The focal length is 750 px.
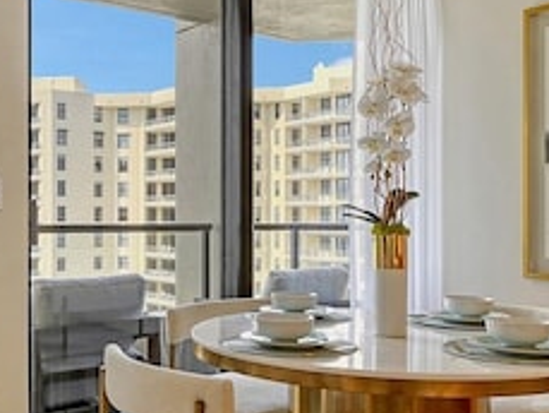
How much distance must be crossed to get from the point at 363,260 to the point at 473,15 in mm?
1443

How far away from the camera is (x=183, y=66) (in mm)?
3611

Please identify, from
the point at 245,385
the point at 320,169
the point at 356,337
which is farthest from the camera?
the point at 320,169

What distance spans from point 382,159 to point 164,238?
5.29 ft

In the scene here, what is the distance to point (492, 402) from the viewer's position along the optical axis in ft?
7.91

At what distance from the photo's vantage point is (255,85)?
3.73 meters

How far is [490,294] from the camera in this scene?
13.3 ft

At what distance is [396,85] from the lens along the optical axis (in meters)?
2.19

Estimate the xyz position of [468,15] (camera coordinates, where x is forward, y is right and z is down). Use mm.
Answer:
(4188, 1027, -1028)

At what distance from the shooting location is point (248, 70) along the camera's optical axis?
367cm

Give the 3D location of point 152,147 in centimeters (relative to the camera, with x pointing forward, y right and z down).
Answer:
(349, -58, -28)

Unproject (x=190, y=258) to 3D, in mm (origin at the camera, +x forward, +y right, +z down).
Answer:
(3647, -420, 252)

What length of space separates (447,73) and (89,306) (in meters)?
2.36

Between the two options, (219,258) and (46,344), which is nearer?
(46,344)

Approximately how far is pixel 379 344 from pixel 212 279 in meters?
1.67

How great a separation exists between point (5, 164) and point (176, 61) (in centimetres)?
114

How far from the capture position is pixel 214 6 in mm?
3670

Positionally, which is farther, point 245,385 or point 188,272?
point 188,272

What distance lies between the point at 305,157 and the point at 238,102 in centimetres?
60

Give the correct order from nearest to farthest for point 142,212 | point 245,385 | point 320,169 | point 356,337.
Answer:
point 356,337, point 245,385, point 142,212, point 320,169

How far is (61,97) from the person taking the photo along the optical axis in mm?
3129

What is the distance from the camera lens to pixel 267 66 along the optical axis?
384cm

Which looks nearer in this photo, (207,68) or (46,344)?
(46,344)
